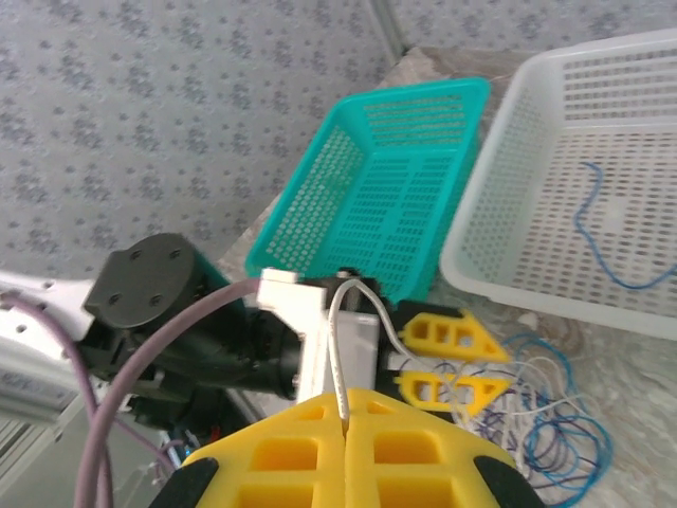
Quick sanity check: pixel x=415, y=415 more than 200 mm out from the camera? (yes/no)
no
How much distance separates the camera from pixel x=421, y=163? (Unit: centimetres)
Along the camera's viewing axis, pixel x=421, y=163 is 65.9 cm out.
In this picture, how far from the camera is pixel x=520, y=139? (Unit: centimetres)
The range from the camera to pixel x=520, y=139 is 50.9 cm.
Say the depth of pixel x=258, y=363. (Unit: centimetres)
Measured from the camera, pixel x=258, y=363 is 25.6 cm away.
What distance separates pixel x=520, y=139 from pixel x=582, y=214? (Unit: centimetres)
The distance separating pixel x=520, y=139 and pixel x=582, y=214 is roughly 11.6 cm.
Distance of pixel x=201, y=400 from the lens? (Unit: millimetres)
Along the camera's viewing axis, pixel x=201, y=400 is 535 mm out.
